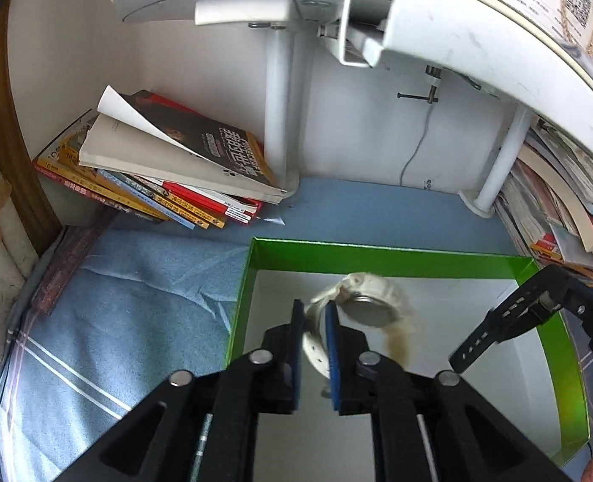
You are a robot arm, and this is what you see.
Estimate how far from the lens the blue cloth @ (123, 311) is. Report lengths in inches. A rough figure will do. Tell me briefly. Estimated at 8 in.
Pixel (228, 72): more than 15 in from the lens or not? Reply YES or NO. NO
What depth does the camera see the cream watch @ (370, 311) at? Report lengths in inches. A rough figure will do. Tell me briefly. About 5 in.
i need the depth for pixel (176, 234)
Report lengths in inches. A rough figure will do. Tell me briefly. Around 11 in.
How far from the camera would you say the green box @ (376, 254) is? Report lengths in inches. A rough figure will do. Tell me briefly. 7 in or so.
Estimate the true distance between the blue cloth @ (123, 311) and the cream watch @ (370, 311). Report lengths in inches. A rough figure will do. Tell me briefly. I'd say 9 in.
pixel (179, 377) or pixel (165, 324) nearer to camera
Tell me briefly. Pixel (179, 377), I think.
